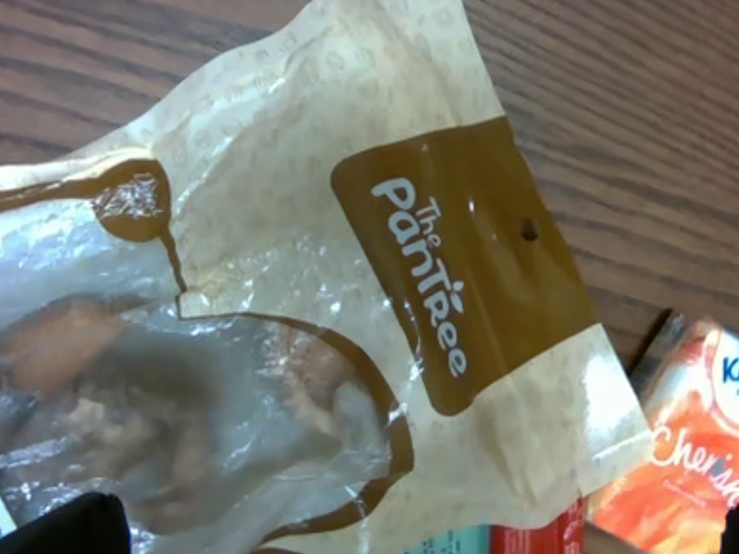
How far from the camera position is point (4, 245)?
6.66 inches

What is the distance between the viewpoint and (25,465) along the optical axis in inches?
5.92

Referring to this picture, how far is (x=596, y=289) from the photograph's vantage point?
199mm

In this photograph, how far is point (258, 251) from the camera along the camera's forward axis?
0.161 m

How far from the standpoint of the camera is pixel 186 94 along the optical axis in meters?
0.172

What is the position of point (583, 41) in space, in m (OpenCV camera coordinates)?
(0.067, -0.074, 0.190)

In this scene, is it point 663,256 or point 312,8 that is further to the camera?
point 663,256

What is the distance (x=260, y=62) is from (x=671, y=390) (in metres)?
0.152

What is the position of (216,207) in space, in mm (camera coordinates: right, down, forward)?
(-39, -18, 164)

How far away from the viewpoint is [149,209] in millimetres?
172

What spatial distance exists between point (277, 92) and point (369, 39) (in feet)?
0.096

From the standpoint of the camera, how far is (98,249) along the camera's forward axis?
0.561ft

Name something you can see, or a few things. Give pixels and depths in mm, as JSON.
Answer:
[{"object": "orange Kleenex pack", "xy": [722, 436], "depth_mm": 182}]

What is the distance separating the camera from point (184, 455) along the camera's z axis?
0.162 m

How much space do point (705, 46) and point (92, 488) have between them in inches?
8.73

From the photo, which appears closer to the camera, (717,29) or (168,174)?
(168,174)

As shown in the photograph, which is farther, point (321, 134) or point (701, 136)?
point (701, 136)

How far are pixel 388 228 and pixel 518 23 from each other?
3.24 inches
